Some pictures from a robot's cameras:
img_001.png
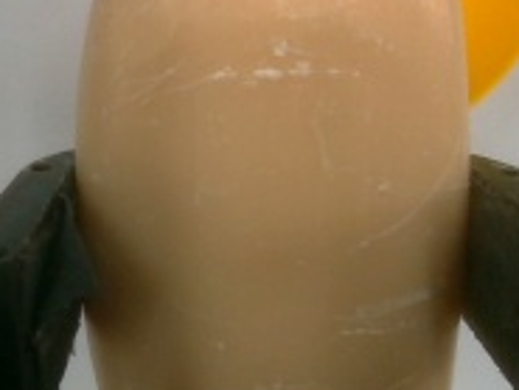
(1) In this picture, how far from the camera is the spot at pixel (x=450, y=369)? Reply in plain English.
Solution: Estimated at 100mm.
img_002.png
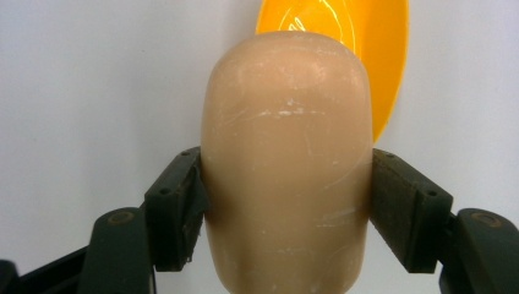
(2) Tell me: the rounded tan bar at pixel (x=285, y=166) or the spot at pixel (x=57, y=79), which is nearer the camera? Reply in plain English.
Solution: It looks like the rounded tan bar at pixel (x=285, y=166) is nearer.
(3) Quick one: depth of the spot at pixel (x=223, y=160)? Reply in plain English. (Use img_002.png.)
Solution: 84mm or so.
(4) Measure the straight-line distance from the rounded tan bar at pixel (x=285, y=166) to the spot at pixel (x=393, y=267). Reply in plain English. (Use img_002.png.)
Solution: Looks like 209mm.
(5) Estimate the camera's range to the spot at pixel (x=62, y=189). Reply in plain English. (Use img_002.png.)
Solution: Its depth is about 180mm.
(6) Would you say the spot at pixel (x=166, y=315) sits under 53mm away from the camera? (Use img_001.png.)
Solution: No
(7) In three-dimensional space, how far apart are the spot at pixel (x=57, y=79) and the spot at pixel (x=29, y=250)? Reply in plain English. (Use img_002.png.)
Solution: Estimated: 118mm.
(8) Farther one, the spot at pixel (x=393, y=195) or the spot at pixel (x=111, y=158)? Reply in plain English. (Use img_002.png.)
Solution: The spot at pixel (x=111, y=158).
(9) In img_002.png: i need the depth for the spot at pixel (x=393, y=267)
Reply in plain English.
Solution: It's 228mm away.
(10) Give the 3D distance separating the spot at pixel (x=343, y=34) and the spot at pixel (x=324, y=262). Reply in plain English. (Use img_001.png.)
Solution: Straight line: 30mm.
